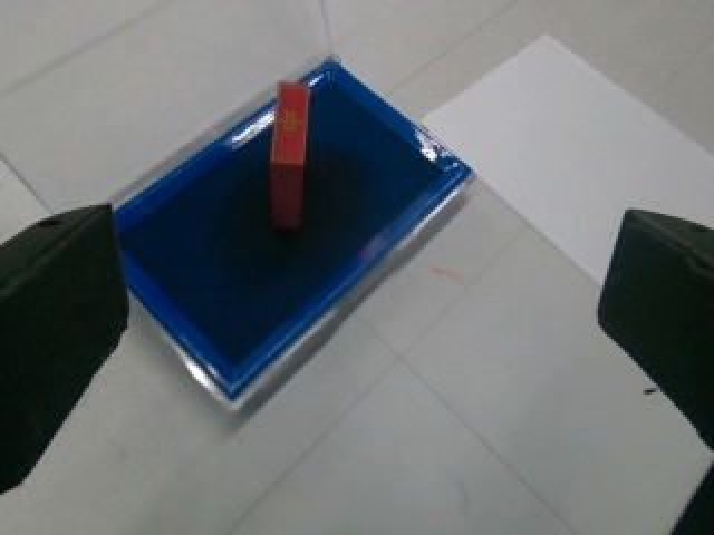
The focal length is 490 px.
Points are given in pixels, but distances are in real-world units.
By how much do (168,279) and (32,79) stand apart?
12.9 centimetres

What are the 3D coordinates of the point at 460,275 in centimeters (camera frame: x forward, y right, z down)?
(20.2, 4.2, 0.3)

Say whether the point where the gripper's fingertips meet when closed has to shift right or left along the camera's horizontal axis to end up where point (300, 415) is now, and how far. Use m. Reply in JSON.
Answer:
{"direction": "left", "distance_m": 0.019}

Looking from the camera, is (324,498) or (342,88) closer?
(324,498)

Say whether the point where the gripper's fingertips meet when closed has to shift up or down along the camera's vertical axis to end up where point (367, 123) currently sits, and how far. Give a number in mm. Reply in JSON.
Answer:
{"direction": "up", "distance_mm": 57}

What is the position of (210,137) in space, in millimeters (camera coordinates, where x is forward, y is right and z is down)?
(213, -65, -58)

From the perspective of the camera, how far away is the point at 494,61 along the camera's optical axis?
0.838 ft

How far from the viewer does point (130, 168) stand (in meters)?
0.201

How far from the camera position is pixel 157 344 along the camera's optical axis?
0.570 feet

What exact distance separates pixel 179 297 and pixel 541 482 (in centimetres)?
14.3

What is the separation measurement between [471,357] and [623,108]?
0.531 feet

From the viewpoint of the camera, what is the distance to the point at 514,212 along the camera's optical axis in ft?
0.716

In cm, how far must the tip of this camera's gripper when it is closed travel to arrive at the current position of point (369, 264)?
7.4

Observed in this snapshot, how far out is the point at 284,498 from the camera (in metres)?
0.159

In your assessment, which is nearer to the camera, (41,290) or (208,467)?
(41,290)

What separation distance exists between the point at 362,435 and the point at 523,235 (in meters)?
0.110

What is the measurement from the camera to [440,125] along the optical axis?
232 millimetres

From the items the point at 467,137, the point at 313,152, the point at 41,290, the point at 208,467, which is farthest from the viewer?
the point at 467,137

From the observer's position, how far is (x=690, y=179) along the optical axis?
9.45 inches

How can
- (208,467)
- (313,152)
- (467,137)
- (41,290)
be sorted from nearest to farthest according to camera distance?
(41,290) < (208,467) < (313,152) < (467,137)

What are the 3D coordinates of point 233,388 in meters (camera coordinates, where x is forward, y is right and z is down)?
(0.157, -0.041, 0.040)

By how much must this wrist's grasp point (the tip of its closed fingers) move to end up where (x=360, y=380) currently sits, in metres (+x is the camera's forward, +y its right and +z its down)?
(0.071, 0.002, 0.046)

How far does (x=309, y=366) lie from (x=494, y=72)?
17.8 centimetres

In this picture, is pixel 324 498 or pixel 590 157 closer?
pixel 324 498

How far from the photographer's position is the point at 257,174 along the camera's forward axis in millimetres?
192

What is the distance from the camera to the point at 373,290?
0.194 meters

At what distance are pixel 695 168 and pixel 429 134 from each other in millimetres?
132
